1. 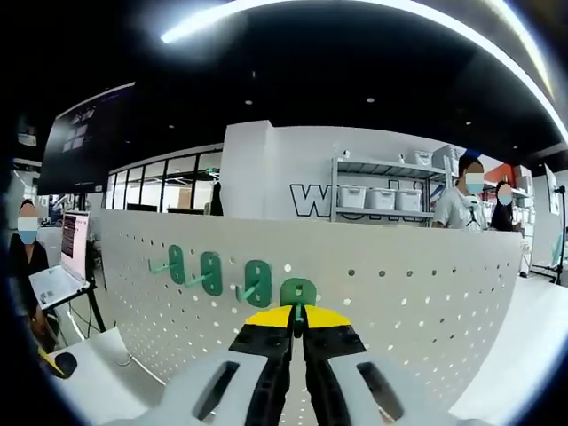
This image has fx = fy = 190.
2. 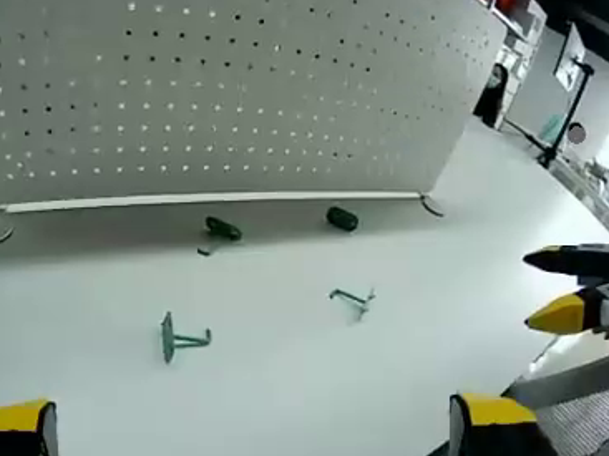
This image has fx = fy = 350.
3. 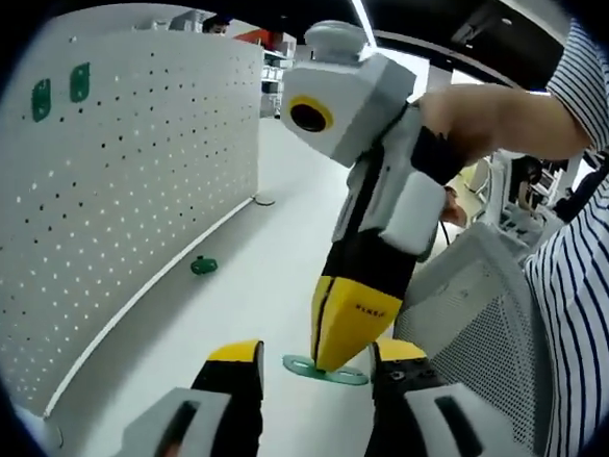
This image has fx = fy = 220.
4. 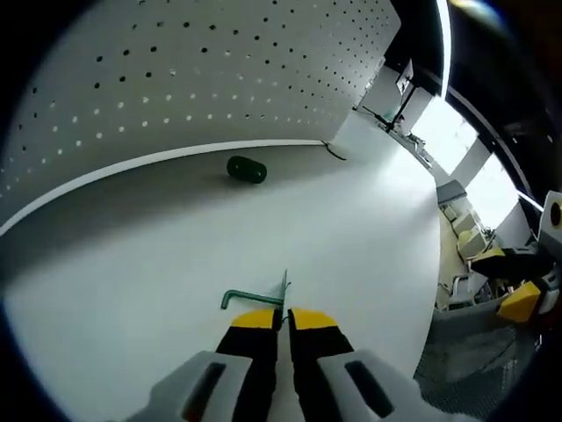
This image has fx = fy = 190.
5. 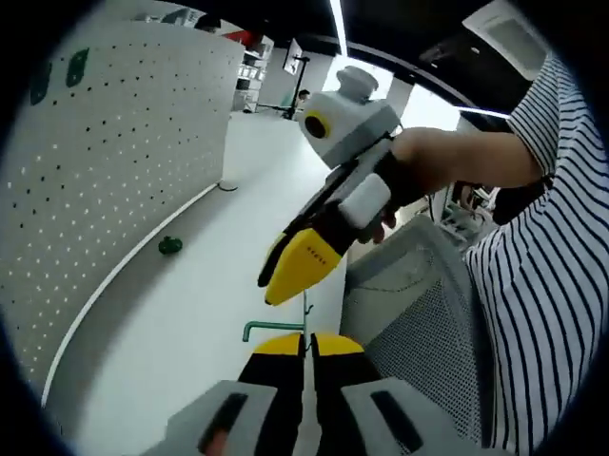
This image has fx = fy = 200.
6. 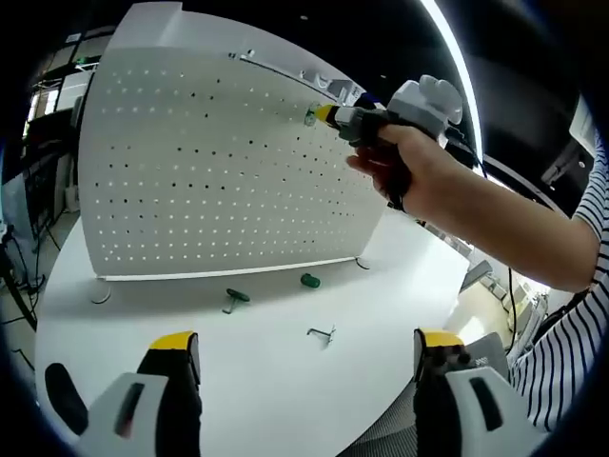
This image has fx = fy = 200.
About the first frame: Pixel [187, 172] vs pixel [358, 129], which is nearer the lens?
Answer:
pixel [358, 129]
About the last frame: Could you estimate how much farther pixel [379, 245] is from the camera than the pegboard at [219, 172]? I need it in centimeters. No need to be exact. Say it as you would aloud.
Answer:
fifty-seven centimetres
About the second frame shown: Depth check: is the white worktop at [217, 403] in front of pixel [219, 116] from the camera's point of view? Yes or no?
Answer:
yes
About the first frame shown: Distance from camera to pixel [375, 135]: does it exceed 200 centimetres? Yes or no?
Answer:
yes
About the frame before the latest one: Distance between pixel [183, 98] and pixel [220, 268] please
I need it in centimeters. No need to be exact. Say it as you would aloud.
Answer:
thirty centimetres
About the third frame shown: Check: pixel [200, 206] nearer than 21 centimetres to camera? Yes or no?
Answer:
no
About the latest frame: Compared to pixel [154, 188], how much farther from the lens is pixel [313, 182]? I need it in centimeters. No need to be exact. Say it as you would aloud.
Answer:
sixteen centimetres
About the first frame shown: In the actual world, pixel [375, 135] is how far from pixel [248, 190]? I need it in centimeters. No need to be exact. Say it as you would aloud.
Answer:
two hundred eight centimetres
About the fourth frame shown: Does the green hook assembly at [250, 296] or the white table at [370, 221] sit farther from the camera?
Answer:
the white table
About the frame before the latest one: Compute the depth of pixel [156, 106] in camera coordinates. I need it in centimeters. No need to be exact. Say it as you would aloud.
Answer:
nineteen centimetres
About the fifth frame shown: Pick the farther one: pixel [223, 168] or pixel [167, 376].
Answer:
pixel [223, 168]
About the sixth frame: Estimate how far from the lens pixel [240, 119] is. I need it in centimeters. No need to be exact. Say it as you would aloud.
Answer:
twenty-four centimetres
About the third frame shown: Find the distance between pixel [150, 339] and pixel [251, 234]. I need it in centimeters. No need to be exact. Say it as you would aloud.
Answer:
twenty-seven centimetres
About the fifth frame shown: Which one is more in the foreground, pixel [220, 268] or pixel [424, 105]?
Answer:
pixel [220, 268]
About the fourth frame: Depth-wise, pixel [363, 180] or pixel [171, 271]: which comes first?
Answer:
pixel [171, 271]
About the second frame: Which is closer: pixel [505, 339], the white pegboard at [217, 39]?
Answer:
the white pegboard at [217, 39]
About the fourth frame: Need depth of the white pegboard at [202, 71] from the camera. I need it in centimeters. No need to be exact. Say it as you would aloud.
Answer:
thirteen centimetres
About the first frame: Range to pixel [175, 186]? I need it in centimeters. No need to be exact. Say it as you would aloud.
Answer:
three hundred seventy-four centimetres
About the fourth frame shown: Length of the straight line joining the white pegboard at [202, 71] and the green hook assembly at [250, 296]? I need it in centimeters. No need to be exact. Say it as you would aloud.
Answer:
twenty-one centimetres
